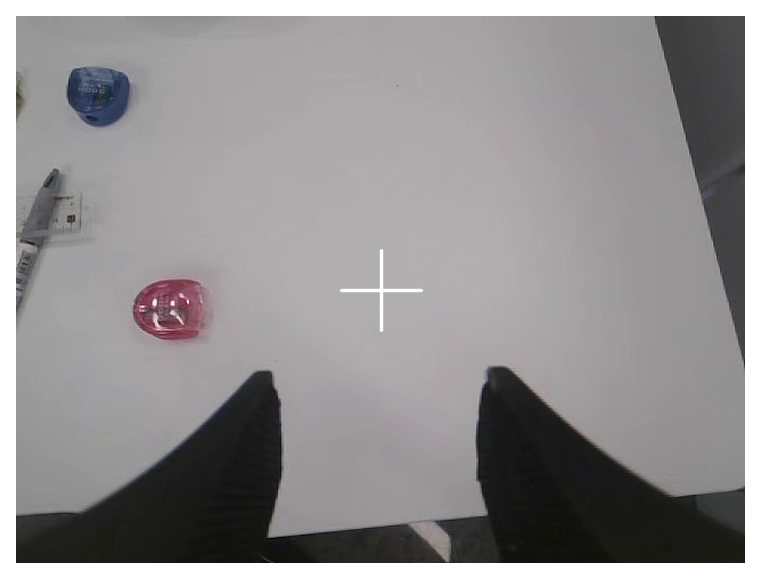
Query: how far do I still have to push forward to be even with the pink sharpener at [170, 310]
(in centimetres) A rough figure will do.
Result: 22
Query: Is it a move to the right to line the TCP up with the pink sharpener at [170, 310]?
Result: no
